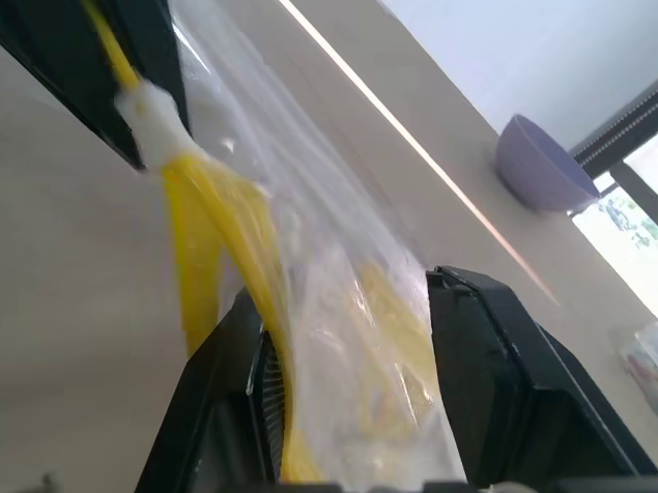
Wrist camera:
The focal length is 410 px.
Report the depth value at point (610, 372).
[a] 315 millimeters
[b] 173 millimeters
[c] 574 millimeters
a
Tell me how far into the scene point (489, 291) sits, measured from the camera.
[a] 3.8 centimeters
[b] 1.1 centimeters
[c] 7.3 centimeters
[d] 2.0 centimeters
c
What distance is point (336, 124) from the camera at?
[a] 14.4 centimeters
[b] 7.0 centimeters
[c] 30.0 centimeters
c
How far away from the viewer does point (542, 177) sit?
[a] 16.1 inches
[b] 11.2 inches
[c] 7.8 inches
a
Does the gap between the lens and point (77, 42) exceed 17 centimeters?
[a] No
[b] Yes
a
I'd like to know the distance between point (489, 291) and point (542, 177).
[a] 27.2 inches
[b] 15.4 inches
b
